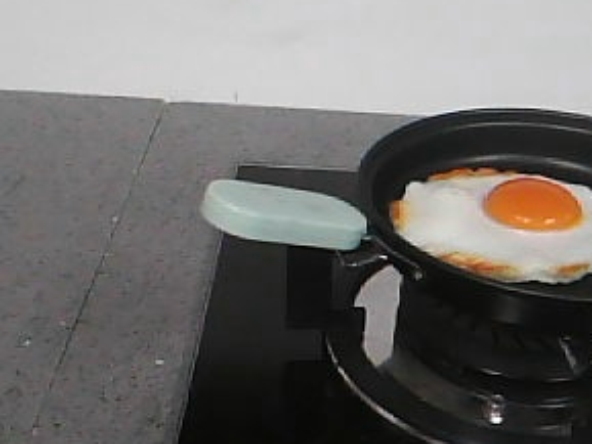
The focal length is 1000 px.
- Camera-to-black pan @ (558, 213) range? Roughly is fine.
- ~0.43 m
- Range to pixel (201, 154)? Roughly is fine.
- ~0.64 m
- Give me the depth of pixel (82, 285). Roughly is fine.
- ~0.51 m
